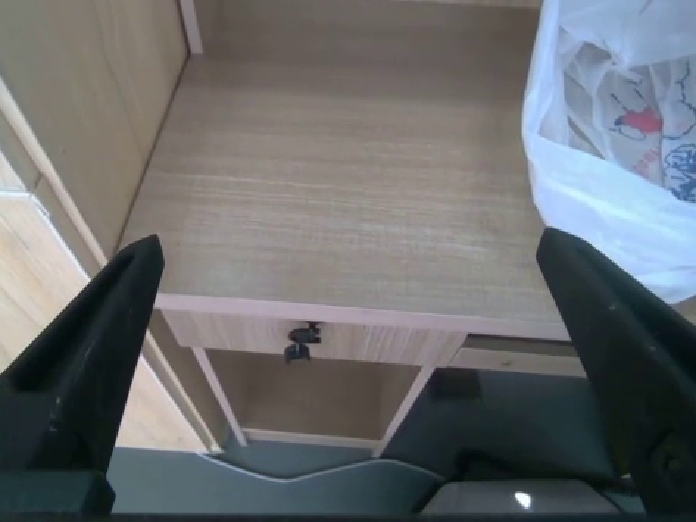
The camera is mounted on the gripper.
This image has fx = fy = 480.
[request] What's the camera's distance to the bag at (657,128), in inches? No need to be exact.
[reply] ~21 inches
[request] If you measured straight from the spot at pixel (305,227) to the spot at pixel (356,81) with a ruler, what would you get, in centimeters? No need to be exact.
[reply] ~22 centimeters
